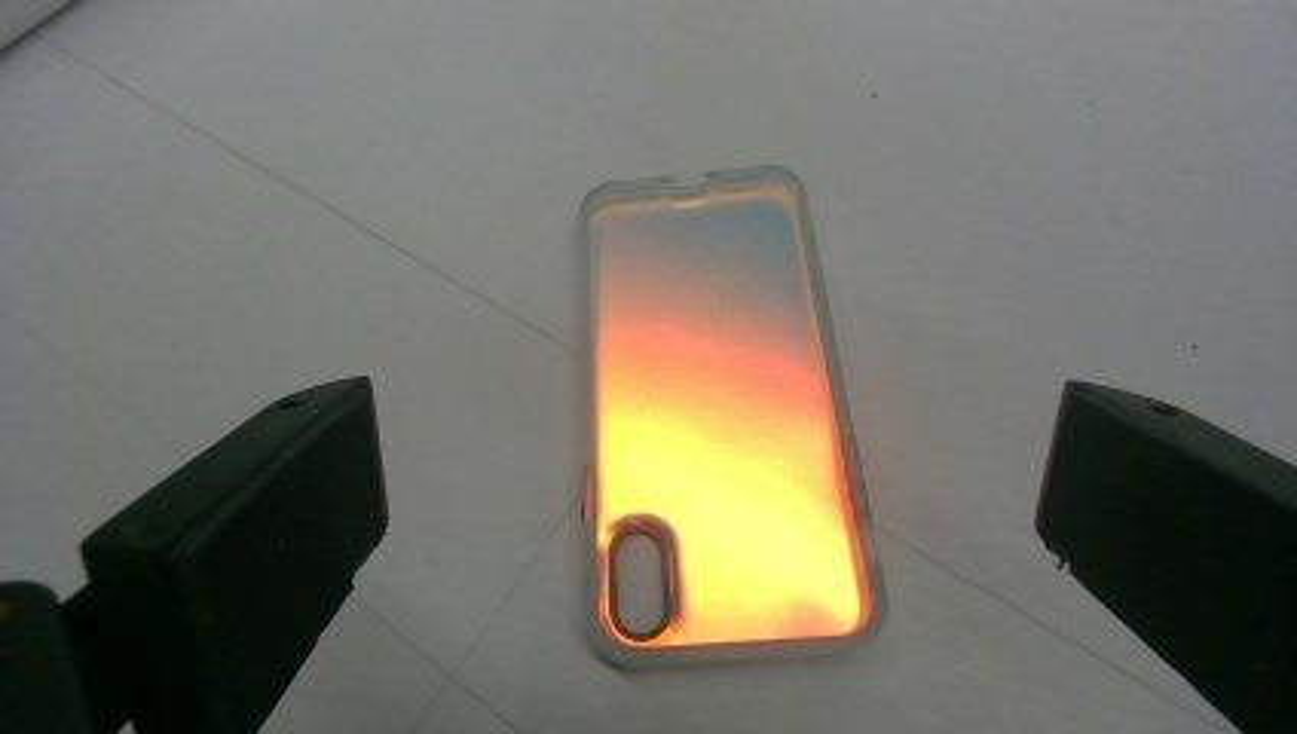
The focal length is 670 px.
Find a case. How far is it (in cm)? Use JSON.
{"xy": [705, 552], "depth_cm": 17.9}
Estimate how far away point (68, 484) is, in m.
0.20
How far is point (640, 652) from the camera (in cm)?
17.0
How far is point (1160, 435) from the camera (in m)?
0.07
